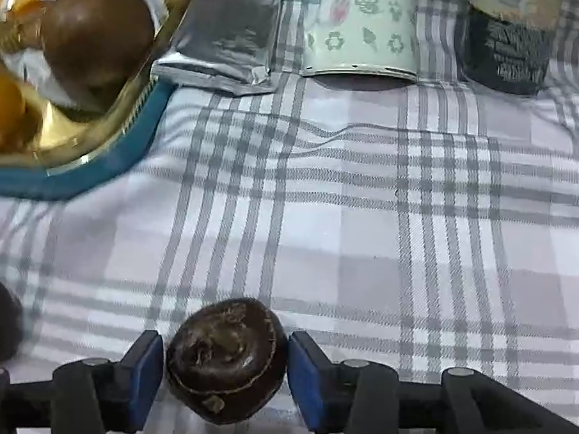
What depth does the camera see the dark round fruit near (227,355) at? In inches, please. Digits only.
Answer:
5.0
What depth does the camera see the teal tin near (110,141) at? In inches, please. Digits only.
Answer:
8.4
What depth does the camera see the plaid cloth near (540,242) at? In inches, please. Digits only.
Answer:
7.0
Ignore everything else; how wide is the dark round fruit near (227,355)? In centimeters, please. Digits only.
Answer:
3.2
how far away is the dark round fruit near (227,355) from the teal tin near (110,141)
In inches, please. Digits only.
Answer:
5.0
